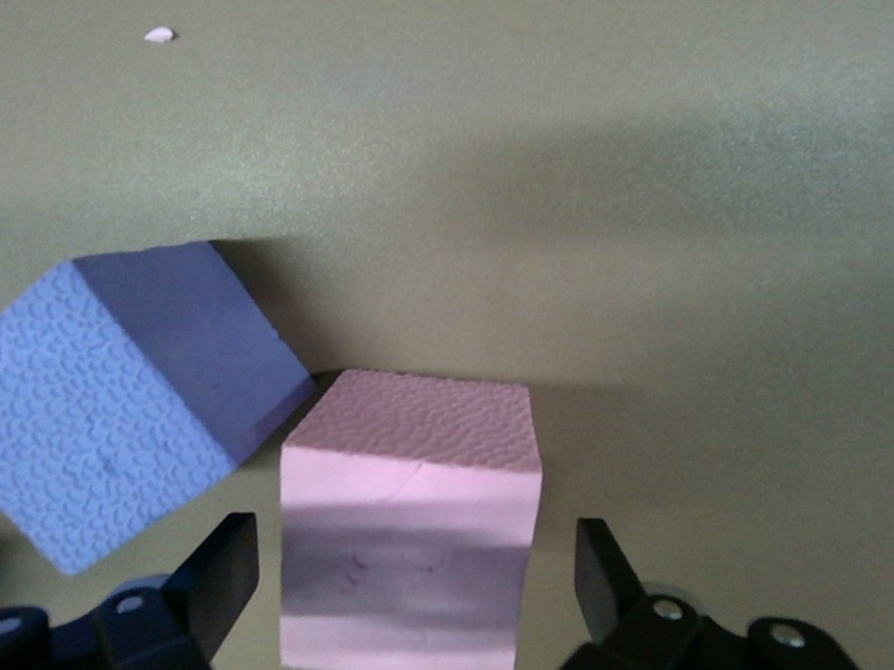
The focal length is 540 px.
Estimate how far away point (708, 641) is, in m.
0.101
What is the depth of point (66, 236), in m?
0.175
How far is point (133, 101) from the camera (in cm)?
16.1
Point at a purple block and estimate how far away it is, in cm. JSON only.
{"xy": [127, 406], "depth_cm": 12.2}
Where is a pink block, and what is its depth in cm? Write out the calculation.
Pixel: (411, 461)
Edge pixels: (283, 519), (535, 521)
Size in pixels = sqrt((535 - 283)^2 + (521 - 519)^2) = 252 px
Real size ≈ 5.9 cm
Distance from the camera = focal length * real size / size in pixels = 540 * 5.9 / 252 = 12.6 cm
